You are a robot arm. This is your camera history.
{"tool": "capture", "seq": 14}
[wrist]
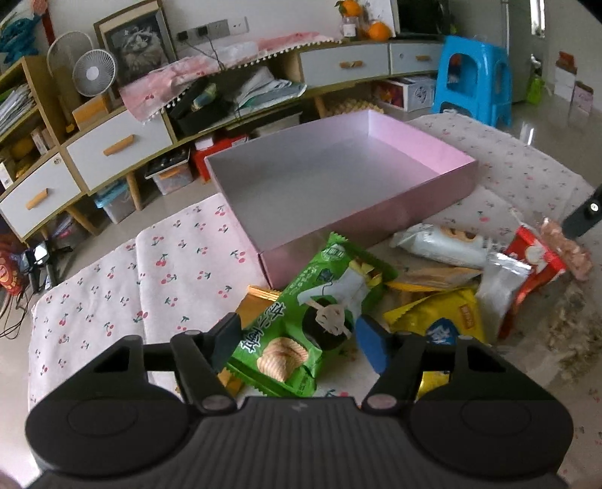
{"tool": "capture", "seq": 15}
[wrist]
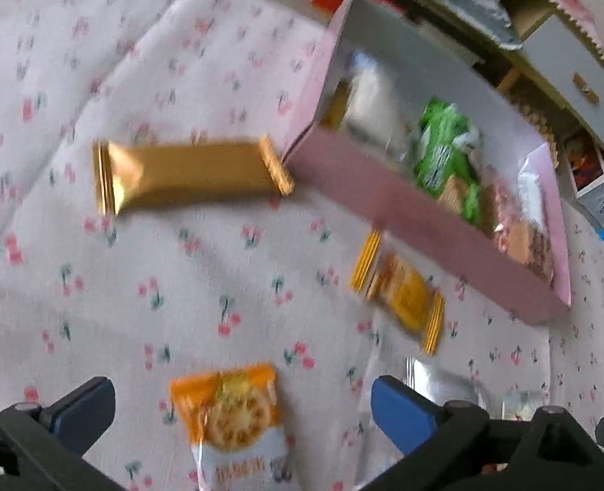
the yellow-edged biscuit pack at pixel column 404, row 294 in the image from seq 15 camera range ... 25.0 cm.
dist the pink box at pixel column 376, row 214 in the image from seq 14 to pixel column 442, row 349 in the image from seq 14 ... 14.5 cm.
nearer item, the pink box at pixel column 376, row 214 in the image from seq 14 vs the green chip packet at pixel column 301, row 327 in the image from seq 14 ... The green chip packet.
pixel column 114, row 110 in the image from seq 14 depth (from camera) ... 69.2 cm.
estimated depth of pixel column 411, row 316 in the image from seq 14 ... 14.3 cm.
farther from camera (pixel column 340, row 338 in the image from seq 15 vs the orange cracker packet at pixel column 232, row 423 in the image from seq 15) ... Pixel column 340, row 338 in the image from seq 15.
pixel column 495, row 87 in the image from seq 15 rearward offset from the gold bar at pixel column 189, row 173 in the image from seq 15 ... 91.7 cm.
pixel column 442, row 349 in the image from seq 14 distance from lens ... 8.6 cm.
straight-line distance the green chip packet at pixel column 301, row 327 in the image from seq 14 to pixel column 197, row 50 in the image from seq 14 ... 109.2 cm.
